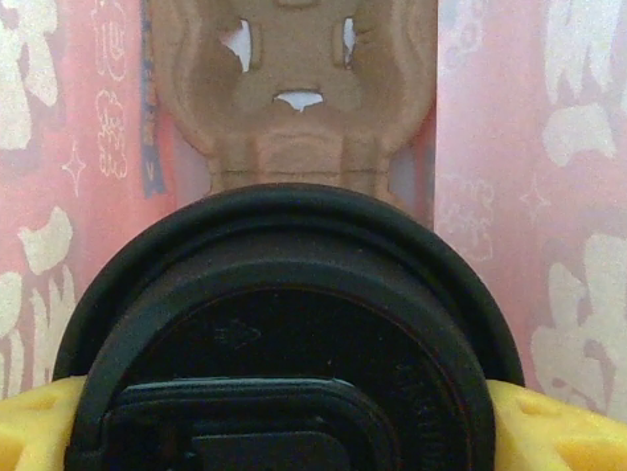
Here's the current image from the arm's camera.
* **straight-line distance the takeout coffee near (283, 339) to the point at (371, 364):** 13 mm
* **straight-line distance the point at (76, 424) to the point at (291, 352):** 32 mm
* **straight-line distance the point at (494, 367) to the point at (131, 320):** 63 mm
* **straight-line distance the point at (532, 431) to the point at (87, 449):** 61 mm
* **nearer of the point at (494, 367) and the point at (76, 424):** the point at (76, 424)
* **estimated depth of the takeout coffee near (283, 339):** 74 mm
